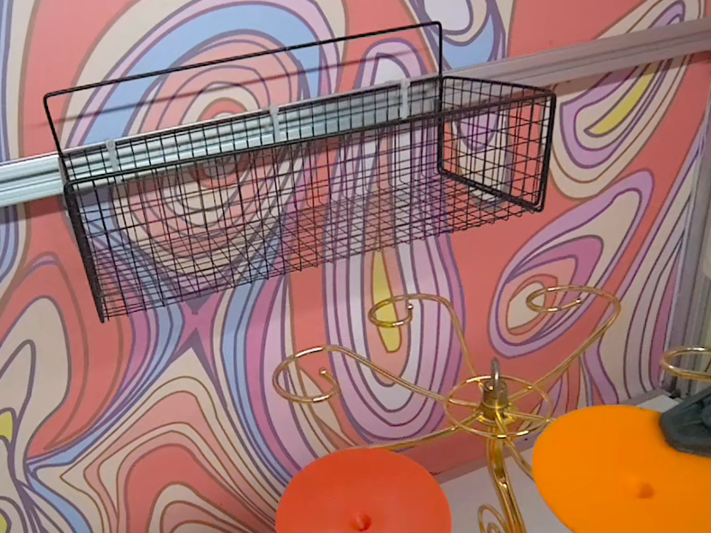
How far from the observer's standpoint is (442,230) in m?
0.727

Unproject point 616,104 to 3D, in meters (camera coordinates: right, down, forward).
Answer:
(0.299, -0.172, 0.773)

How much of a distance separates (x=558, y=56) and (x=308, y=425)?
0.471 m

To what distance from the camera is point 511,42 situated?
0.693 meters

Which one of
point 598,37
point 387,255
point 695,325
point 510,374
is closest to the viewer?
point 387,255

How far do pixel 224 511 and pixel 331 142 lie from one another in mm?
420

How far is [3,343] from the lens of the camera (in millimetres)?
505

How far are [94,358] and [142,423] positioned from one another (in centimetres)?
9.0

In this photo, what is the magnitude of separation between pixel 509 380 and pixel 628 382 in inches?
8.80

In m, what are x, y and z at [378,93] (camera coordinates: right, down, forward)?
(0.016, -0.150, 0.587)

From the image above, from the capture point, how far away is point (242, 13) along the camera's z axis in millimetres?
555

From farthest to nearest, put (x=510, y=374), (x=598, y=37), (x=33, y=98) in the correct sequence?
1. (x=510, y=374)
2. (x=598, y=37)
3. (x=33, y=98)

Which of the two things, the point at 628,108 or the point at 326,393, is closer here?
the point at 326,393

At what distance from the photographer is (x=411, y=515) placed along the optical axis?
0.244 m

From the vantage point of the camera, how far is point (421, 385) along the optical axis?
0.753m

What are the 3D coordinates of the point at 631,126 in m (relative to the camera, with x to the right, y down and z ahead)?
(0.326, -0.151, 0.792)

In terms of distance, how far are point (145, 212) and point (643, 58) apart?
57.9 cm

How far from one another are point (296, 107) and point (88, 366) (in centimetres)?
31.4

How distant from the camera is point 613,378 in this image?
907 mm

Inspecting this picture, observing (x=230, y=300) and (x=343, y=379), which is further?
(x=343, y=379)

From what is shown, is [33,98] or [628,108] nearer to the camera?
[33,98]

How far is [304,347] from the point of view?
2.177 feet

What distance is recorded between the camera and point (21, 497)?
1.770ft
